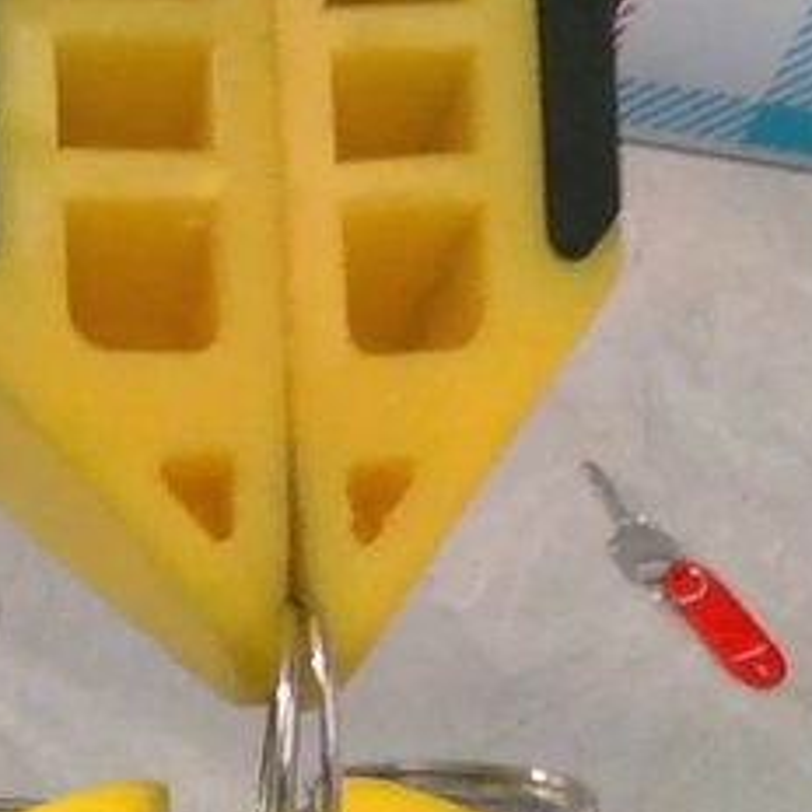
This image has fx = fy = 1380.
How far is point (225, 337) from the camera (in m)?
0.092
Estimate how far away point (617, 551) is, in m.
0.454
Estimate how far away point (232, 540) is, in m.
0.091
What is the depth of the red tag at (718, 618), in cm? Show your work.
True span ≈ 4.8 cm
Edge pixels: (673, 565), (775, 684)
Apparent span = √((775 − 673)² + (684 − 565)²) = 157 px
Distance from the camera = focal length × true span / apparent span = 1380 × 4.8 / 157 = 42.2 cm
